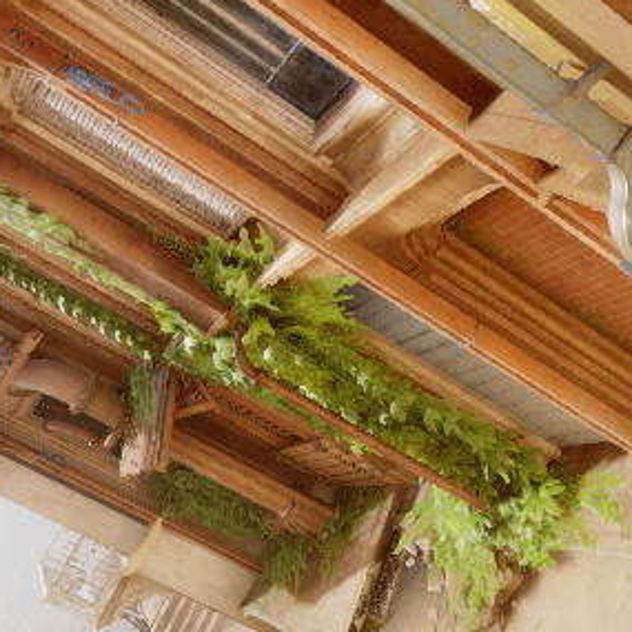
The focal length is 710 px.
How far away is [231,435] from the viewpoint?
45.0 feet

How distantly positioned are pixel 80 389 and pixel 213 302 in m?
4.85

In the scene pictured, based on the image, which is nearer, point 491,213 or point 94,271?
point 491,213

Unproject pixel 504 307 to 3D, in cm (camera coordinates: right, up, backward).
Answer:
(184, 13, -694)

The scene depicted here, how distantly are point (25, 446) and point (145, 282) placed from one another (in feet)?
23.2

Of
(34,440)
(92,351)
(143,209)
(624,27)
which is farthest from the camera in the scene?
(34,440)

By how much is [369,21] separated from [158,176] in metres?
3.35

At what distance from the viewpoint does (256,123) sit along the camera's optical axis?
19.7ft

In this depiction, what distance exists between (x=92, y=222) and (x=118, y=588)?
30.8ft

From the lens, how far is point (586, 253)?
6330 mm

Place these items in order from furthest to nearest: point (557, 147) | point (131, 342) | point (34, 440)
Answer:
1. point (34, 440)
2. point (131, 342)
3. point (557, 147)

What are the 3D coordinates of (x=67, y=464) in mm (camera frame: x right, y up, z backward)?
(-4806, -2749, -14505)

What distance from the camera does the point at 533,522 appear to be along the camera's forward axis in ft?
30.3

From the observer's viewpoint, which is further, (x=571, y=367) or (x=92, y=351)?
(x=92, y=351)

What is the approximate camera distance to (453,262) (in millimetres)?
6658

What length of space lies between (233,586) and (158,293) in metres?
8.89

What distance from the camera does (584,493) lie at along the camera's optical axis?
8.84 metres

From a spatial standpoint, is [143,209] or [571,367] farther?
[143,209]

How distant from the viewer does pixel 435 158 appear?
5081mm

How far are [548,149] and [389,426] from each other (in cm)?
643

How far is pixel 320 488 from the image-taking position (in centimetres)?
1419

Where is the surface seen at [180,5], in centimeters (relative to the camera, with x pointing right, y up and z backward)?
(-111, 254, -549)

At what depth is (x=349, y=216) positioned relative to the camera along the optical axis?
19.9ft
